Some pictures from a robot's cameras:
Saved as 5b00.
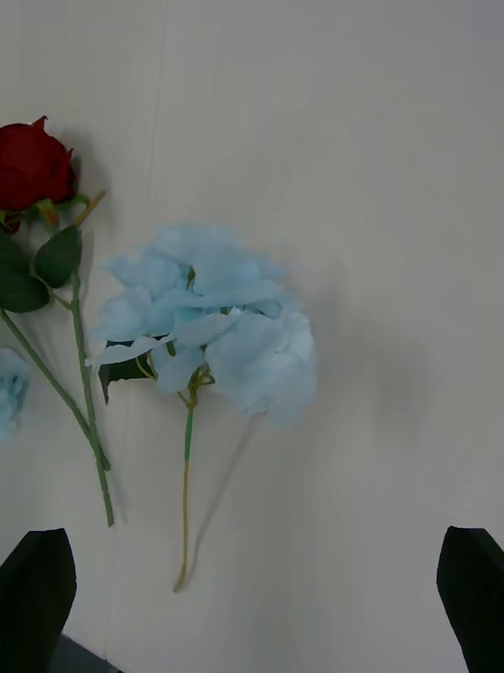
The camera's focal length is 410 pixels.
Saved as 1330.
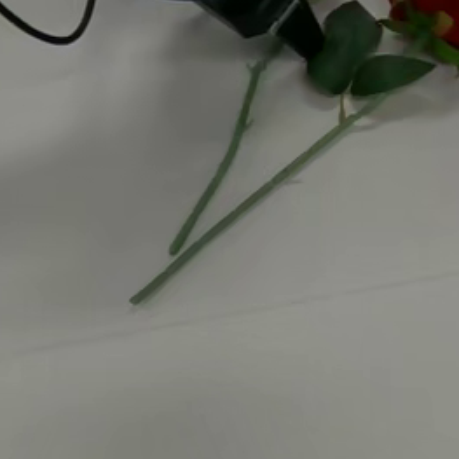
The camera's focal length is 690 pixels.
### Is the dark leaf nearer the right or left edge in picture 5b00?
left

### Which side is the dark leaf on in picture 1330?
right

